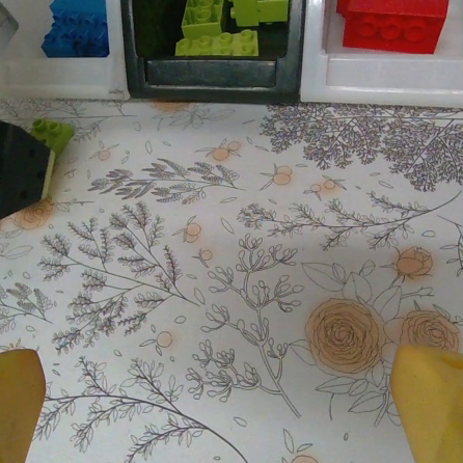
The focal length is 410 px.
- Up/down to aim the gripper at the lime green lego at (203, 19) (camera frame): Up
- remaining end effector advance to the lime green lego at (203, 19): 28.6 cm
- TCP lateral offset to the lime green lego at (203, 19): Left: 0.6 cm
